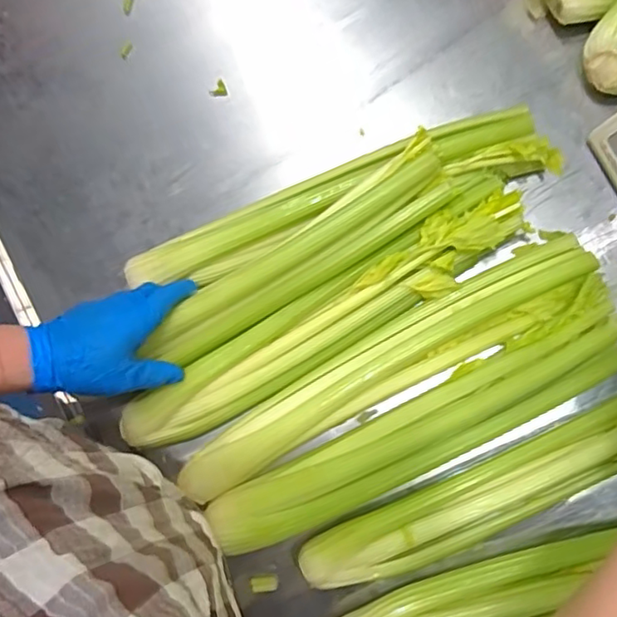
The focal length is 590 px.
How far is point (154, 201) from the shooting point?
25.68 inches

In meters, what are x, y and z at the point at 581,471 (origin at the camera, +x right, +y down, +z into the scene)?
(0.243, 0.146, 0.514)

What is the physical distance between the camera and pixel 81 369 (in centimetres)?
48.2

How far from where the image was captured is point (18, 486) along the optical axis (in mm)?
282

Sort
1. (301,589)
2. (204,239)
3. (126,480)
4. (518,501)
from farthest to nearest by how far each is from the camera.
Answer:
1. (301,589)
2. (204,239)
3. (518,501)
4. (126,480)

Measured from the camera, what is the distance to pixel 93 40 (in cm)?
68.5

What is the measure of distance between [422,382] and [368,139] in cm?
25.6

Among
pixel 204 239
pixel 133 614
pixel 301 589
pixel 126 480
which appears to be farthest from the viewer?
pixel 301 589

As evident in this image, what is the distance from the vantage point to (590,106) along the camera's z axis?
60.0 cm

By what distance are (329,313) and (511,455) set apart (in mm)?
211

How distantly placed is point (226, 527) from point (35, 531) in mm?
281

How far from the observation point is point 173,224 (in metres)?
0.647

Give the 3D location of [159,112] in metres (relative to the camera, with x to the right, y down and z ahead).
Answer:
(-0.160, -0.209, 0.661)

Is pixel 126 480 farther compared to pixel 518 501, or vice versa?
pixel 518 501

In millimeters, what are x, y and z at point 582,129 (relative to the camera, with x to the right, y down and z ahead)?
(272, -175, 595)

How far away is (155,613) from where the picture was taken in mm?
272

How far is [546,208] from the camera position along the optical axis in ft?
1.916

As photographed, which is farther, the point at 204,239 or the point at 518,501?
the point at 204,239

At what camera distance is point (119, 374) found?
1.645 feet

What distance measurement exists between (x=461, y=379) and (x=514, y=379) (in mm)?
46

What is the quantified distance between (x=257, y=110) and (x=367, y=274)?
0.232 meters

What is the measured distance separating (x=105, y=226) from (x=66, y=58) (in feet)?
0.651
